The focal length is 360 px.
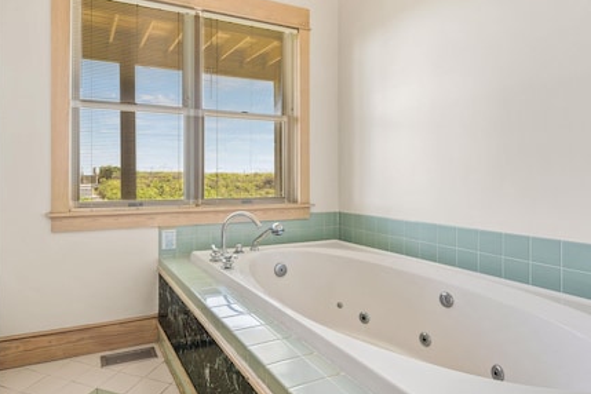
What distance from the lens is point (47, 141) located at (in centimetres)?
182

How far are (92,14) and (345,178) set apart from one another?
79.4 inches

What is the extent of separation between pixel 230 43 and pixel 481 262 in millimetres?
2009

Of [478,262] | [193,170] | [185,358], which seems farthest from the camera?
[193,170]

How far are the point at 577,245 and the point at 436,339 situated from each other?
0.68 m

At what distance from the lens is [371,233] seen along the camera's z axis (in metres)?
2.60

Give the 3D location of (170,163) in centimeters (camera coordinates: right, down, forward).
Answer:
(-83, -22, 227)

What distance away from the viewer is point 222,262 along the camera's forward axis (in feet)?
6.40

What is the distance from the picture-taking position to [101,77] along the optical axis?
79.3 inches

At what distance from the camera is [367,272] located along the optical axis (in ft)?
7.14

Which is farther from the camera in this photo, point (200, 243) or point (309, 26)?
point (309, 26)

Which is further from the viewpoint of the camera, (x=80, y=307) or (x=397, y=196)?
(x=397, y=196)

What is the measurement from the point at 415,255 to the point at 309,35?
5.64ft

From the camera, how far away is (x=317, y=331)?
109 cm

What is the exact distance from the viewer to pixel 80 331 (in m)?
1.94

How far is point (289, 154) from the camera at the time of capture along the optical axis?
9.09 ft

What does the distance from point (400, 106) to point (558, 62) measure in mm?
822

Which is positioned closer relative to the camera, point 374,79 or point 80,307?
point 80,307

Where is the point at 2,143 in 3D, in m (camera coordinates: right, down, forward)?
(-1.55, -0.28, 1.69)

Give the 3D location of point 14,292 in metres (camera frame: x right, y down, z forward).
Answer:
(-1.52, 0.52, 1.76)

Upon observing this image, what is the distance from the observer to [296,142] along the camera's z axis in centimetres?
273

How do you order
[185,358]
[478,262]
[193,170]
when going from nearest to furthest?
1. [185,358]
2. [478,262]
3. [193,170]

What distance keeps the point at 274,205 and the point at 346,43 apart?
4.35 feet
